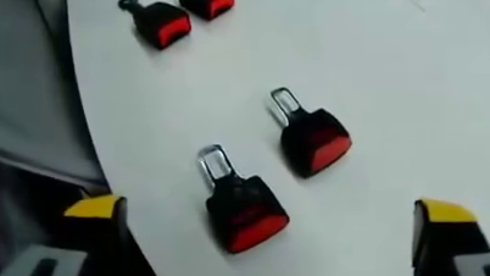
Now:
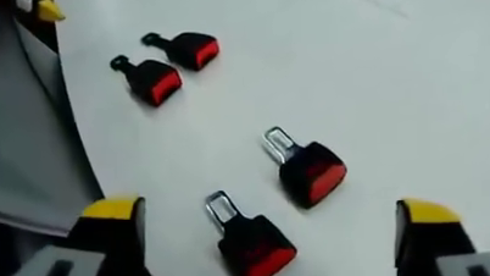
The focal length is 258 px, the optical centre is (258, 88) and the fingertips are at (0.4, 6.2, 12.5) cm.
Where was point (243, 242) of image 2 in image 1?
[233, 203]
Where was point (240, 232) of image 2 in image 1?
[232, 192]
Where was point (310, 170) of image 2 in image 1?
[314, 138]
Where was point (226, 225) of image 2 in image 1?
[217, 182]
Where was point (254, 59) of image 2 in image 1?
[268, 18]
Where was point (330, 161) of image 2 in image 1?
[337, 132]
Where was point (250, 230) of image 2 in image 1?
[243, 191]
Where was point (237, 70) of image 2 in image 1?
[248, 26]
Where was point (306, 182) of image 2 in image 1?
[308, 150]
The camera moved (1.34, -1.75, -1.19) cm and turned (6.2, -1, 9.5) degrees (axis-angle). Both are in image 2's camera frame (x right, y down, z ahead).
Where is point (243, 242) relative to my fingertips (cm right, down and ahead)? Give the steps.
In image 1: (233, 203)
Lens distortion: too large to triangulate
Estimated depth ~ 17.3 cm
Right of the camera ~ -1.2 cm
Down from the camera ~ 11.8 cm
Offset = (right, down, depth) - fingertips = (-1.2, 11.8, 17.3) - (0.4, 6.2, 12.5) = (-1.6, 5.6, 4.8) cm
Between the fingers? no
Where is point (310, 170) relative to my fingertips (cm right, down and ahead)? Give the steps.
In image 1: (314, 138)
Lens distortion: small
With the camera's turn undone = (314, 138) rotated by (-6.2, 1, -9.5) degrees = (330, 157)
Parallax in x = 330 - 310 = 20 px
Pixels from centre = 330 - 258 = 72 px
Depth = (focal length * move right - pixels from centre * move ahead) / parallax = (258 * 1.34 - 72 * (-1.19)) / 20 = (345.72 - (-85.68)) / 20 = 431.4 / 20 = 21.6 cm
Right of the camera ~ 4.5 cm
Down from the camera ~ 7.2 cm
Offset = (right, down, depth) - fingertips = (4.5, 7.2, 21.6) - (0.4, 6.2, 12.5) = (4.1, 1.0, 9.1) cm
Between the fingers? no
